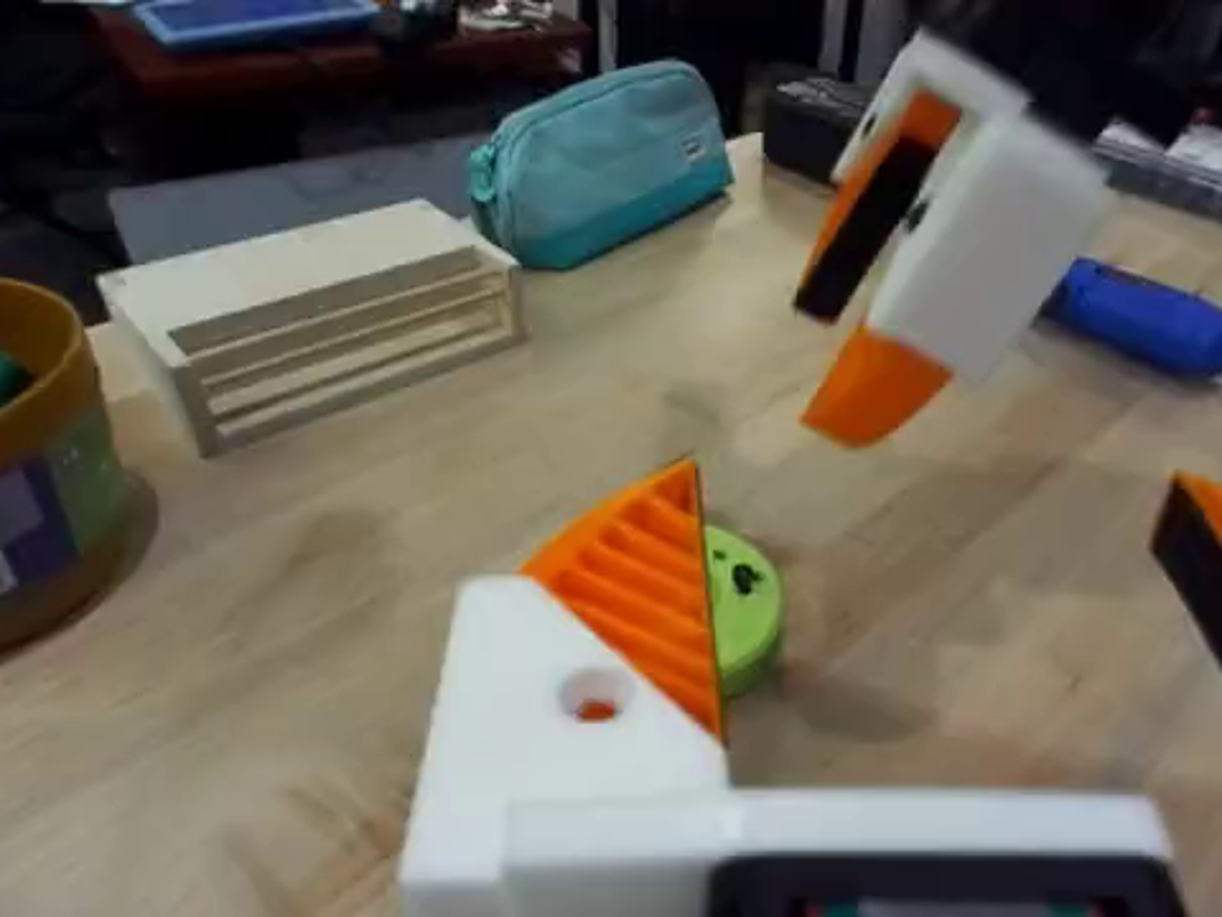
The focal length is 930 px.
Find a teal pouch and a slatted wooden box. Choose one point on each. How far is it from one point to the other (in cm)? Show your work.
Teal pouch: pixel (602, 161), depth ≈ 63.2 cm
Slatted wooden box: pixel (286, 322), depth ≈ 47.7 cm
Gap in the image plane ≈ 19.4 cm
Depth gap = 63.2 − 47.7 = 15.5 cm
Total distance = √(gap in the image plane² + depth gap²) = √(19.4² + 15.5²) = 24.8 cm
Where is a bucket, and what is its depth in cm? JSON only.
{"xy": [26, 482], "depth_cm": 32.2}
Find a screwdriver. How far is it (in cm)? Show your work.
Location: (1123, 309)
Edge pixels: (1151, 366), (1181, 290)
Size in the image = √((1181 − 1151)² + (366 − 290)²) = 82 px
Physical size ≈ 4.7 cm
Distance from the camera = focal length × physical size / size in the image = 930 × 4.7 / 82 = 53.3 cm
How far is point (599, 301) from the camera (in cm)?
59.5
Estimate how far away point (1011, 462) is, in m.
0.48
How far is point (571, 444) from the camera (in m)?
0.47
